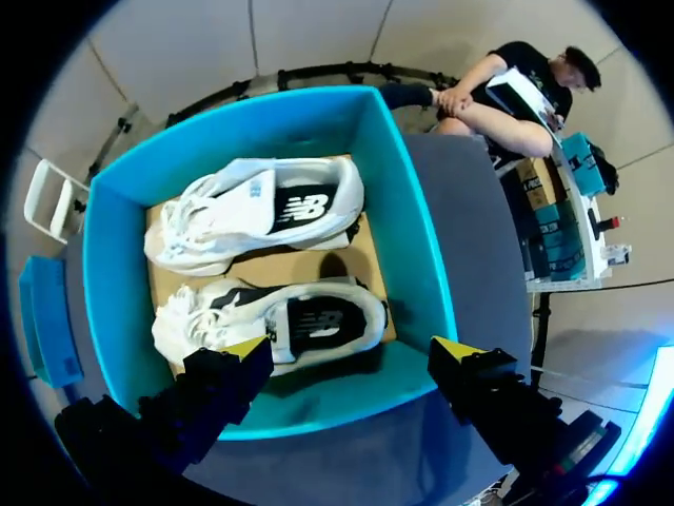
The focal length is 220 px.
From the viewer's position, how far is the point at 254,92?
1.122 m

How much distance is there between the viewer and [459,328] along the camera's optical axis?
0.319m

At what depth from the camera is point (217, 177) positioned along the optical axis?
0.578ft

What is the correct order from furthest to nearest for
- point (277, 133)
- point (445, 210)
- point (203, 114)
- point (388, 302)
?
point (445, 210)
point (388, 302)
point (277, 133)
point (203, 114)

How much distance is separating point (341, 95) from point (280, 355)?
0.840ft

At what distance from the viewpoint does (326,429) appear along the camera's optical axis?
0.262 meters

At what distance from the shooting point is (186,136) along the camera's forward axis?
0.160 m

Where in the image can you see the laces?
(181, 224)

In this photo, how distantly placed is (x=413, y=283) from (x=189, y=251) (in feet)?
0.788

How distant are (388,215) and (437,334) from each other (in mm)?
134

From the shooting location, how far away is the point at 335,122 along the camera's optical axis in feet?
0.758

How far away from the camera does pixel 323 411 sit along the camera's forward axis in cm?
15.3

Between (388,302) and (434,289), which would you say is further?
(388,302)

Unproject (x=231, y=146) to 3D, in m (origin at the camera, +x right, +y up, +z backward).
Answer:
(-0.143, 0.134, -0.210)

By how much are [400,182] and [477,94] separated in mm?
994

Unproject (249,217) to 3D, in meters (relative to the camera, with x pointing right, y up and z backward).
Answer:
(-0.090, 0.036, -0.177)

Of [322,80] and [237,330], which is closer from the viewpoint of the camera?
[237,330]

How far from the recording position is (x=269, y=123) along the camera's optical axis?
0.653 ft
